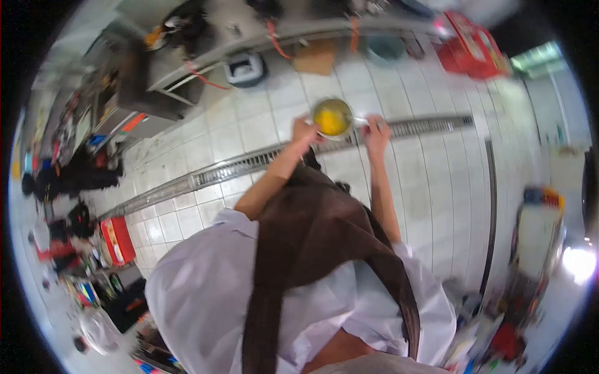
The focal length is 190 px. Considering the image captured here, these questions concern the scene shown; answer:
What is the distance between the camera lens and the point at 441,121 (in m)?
1.418

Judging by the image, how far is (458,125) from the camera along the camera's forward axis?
1395 millimetres

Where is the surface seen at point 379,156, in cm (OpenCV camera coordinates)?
(20.1, -10.0, 47.9)

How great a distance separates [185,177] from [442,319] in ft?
6.425

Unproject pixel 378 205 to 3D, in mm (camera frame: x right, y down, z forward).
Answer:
(192, 30, 471)

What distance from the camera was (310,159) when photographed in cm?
151.9

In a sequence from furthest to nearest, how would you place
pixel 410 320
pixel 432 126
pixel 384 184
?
pixel 432 126 > pixel 384 184 > pixel 410 320

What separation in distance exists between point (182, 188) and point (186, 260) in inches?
71.43

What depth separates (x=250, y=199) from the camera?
1.374ft

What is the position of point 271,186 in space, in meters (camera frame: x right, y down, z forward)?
(-0.075, -0.019, 0.439)

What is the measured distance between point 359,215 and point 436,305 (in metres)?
0.186

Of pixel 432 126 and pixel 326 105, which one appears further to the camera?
pixel 432 126

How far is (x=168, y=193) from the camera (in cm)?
160.1

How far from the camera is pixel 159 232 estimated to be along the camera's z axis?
5.484ft

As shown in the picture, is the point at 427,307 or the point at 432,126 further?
the point at 432,126

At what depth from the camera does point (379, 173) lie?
0.478 metres

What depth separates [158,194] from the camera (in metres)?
1.621

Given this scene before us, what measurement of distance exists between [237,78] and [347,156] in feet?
3.460

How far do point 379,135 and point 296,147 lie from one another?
22.4cm

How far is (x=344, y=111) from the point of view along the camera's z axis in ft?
1.768

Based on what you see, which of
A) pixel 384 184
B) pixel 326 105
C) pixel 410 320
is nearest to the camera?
pixel 410 320

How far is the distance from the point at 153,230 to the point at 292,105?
1.985 meters

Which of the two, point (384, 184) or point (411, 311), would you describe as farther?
point (384, 184)
